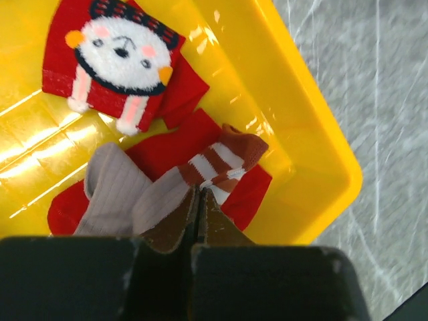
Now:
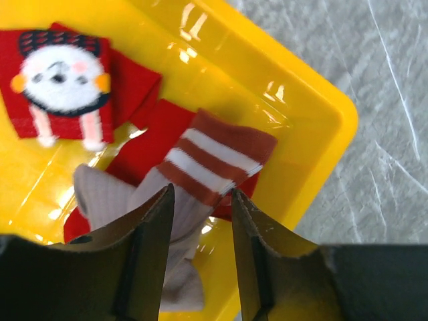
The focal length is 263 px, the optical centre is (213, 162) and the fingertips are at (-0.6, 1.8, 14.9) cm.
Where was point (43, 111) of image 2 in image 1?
[89, 76]
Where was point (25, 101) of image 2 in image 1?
[75, 59]
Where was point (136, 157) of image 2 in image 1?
[158, 152]
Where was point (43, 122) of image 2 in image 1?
[83, 86]
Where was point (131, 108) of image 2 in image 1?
[172, 106]
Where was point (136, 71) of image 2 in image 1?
[191, 77]
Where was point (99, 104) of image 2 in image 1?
[153, 93]
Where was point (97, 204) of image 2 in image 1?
[108, 187]
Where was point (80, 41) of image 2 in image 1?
[158, 29]
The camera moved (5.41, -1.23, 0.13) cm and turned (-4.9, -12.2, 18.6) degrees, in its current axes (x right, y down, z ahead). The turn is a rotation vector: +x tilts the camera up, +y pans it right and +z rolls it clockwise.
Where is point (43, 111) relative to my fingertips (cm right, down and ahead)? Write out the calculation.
In image 1: (89, 76)
Lens distortion: small
With the camera's turn undone = (89, 76) rotated by (4.9, 12.2, -18.6) degrees = (127, 92)
Parallax in x = 127 - 43 = 84 px
Pixels from centre = 127 - 213 = -86 px
Depth = (focal length * move right - pixels from centre * move ahead) / parallax = (263 * 5.41 - (-86) * 0.13) / 84 = (1422.83 - (-11.18)) / 84 = 1434.01 / 84 = 17.1 cm
Right of the camera = (x - centre x) * depth / focal length = (43 - 213) * 17.1 / 263 = -11.1 cm
Down from the camera = (y - centre y) * depth / focal length = (111 - 162) * 17.1 / 263 = -3.3 cm
Offset = (right, down, depth) - fingertips = (-11.1, -3.3, 17.1) - (-0.6, 1.8, 14.9) = (-10.5, -5.1, 2.2) cm
Between the fingers? no
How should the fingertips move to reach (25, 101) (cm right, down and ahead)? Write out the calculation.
In image 1: (75, 59)
Lens distortion: small
With the camera's turn undone = (75, 59) rotated by (4.9, 12.2, -18.6) degrees = (110, 82)
Parallax in x = 110 - 25 = 85 px
Pixels from centre = 110 - 213 = -103 px
Depth = (focal length * move right - pixels from centre * move ahead) / parallax = (263 * 5.41 - (-103) * 0.13) / 85 = (1422.83 - (-13.39)) / 85 = 1436.22 / 85 = 16.9 cm
Right of the camera ~ -12.3 cm
Down from the camera ~ -3.9 cm
Offset = (right, down, depth) - fingertips = (-12.3, -3.9, 16.9) - (-0.6, 1.8, 14.9) = (-11.7, -5.7, 2.0) cm
Between the fingers? no
